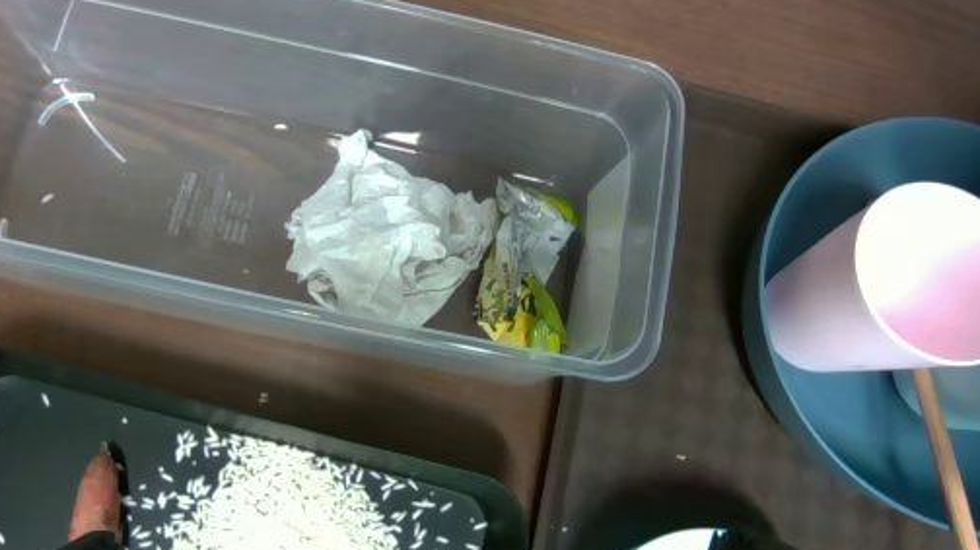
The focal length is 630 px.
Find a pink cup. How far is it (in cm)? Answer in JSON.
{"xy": [905, 296], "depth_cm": 27.4}
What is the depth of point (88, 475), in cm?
28.1
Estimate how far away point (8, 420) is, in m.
0.29
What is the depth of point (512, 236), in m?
0.30
